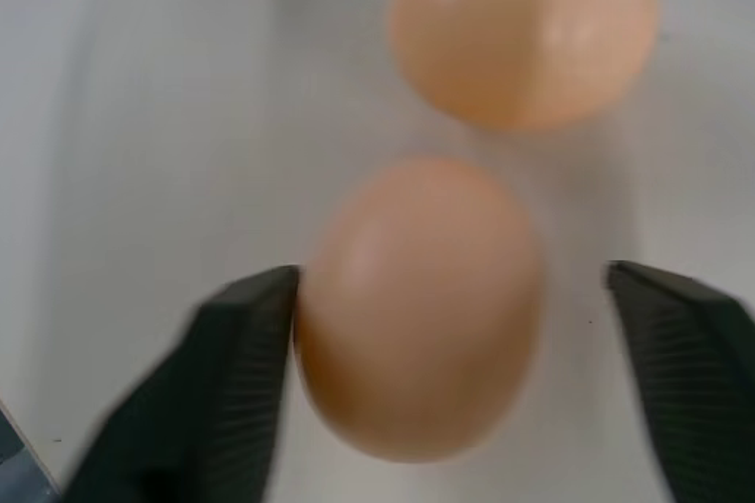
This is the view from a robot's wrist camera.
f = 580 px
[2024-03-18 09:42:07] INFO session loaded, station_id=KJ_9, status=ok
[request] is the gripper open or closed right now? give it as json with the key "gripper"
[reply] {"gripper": "open"}
[request] I'm wondering whether the smooth tan egg at (418, 301) is less wide than 0.7 inches.
[reply] no
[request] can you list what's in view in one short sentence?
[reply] there are two brownish eggs on a pale grey surface, with two dark ridged gripper fingers at the sides.
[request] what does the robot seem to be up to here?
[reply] picking up an egg
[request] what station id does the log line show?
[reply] it's KJ_9
